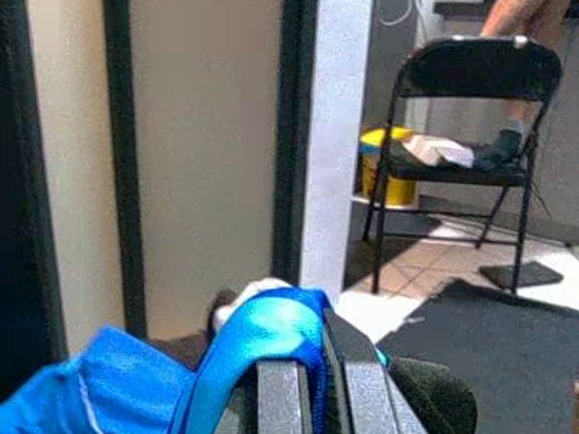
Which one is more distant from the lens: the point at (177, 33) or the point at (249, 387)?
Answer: the point at (177, 33)
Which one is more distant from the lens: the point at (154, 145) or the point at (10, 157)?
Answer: the point at (154, 145)
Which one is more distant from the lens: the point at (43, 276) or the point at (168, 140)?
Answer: the point at (168, 140)
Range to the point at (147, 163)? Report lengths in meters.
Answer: 0.986 m
